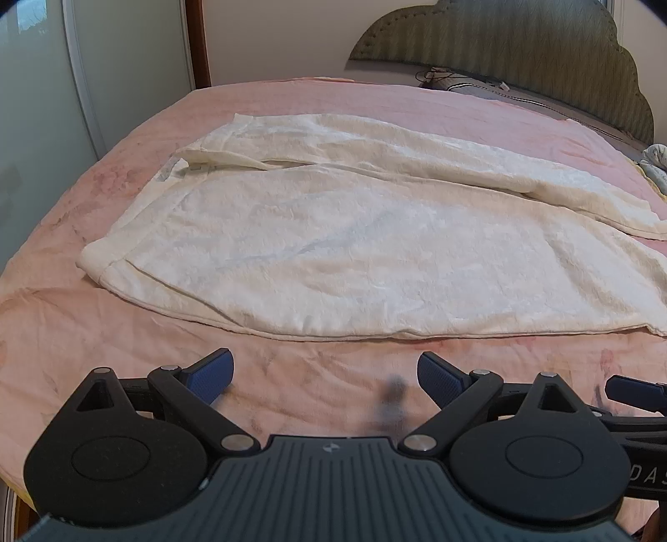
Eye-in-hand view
depth reading for pixel column 427, row 199 ... 30.1 cm
pixel column 556, row 313 to pixel column 227, row 87 dist ... 76.5 cm
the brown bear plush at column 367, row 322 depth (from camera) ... Brown bear plush not visible
pixel of the green padded headboard ... column 520, row 50
